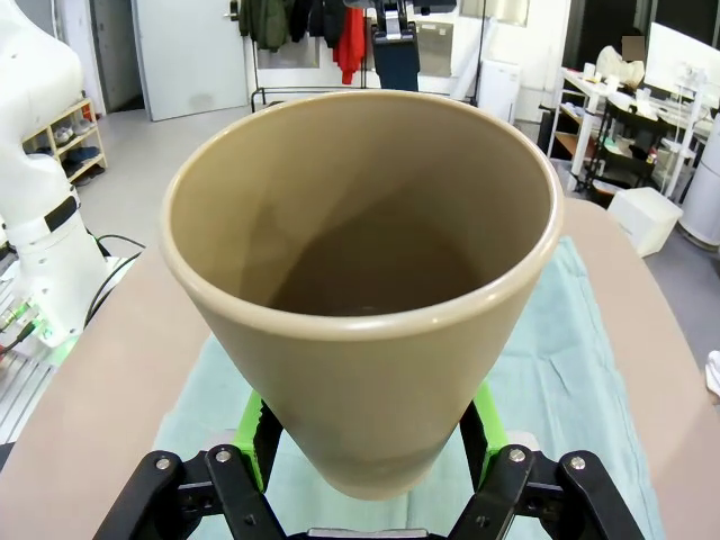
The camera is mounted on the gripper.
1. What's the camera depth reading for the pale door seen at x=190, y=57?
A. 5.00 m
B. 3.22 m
B
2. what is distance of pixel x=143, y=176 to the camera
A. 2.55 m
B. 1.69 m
A
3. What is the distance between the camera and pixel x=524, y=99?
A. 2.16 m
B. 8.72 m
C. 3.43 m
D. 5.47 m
C
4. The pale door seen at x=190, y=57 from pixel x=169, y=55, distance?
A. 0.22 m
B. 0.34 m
A
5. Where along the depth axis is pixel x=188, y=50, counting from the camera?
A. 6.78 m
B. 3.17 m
B
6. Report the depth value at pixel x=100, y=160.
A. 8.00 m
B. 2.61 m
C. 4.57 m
B
